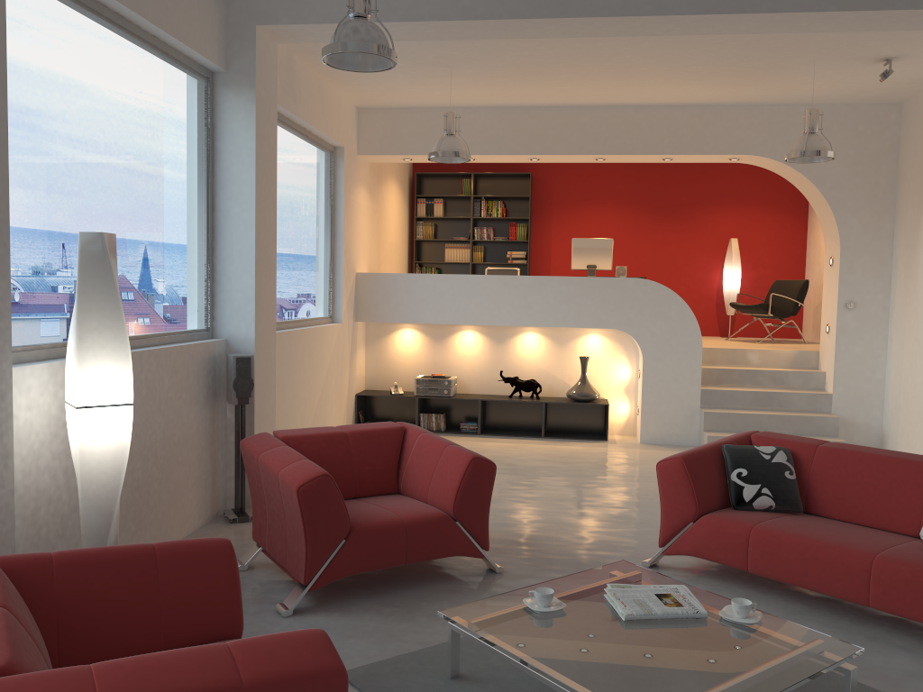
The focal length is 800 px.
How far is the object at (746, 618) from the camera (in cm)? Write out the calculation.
Endpoints: (719, 611), (762, 617)
Real size ≈ 17.1 cm
Apparent size = sqrt((762 - 719)^2 + (617 - 611)^2) = 43 px
Depth = focal length * real size / apparent size = 800 * 17.1 / 43 = 318.1 cm
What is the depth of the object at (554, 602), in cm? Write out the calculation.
Endpoints: (524, 604), (564, 603)
Real size ≈ 16.3 cm
Apparent size = sqrt((564 - 524)^2 + (604 - 603)^2) = 40 px
Depth = focal length * real size / apparent size = 800 * 16.3 / 40 = 326.0 cm
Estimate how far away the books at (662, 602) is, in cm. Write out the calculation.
Endpoints: (608, 602), (699, 602)
Real size ≈ 37.3 cm
Apparent size = 699 - 608 = 91 px
Depth = focal length * real size / apparent size = 800 * 37.3 / 91 = 327.9 cm
